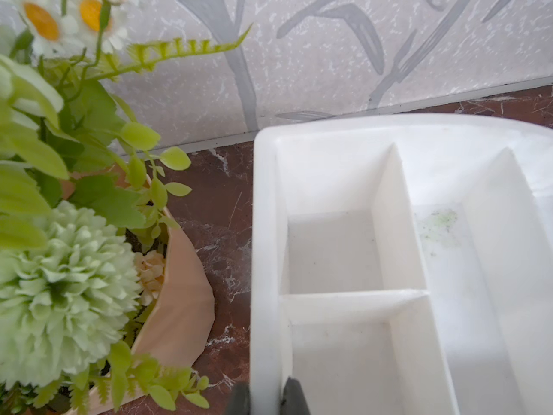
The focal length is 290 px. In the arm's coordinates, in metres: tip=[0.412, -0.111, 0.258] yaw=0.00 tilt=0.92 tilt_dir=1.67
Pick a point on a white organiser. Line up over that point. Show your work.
White organiser: pixel (468, 297)
Spot straight below the gripper: (268, 396)
Offset right in the image ~ 0.096 m
Offset up in the image ~ 0.040 m
Image right, in the arm's axes = (cos(yaw), sin(yaw)) = (cos(0.00), sin(0.00)) = (1.000, 0.000)
Image up, in the arm's axes = (-sin(yaw), cos(yaw)) = (0.000, 1.000)
Move = offset right * image right + offset up * image up = 0.096 * (1.000, 0.000) + 0.040 * (0.000, 1.000) = (0.096, 0.040) m
New position = tip + move = (0.412, -0.111) + (0.096, 0.040) = (0.508, -0.071) m
Length of the move = sqrt(0.096**2 + 0.040**2) = 0.104 m
Lined up to begin with (within 0.02 m)? 0.104 >= 0.02, so no
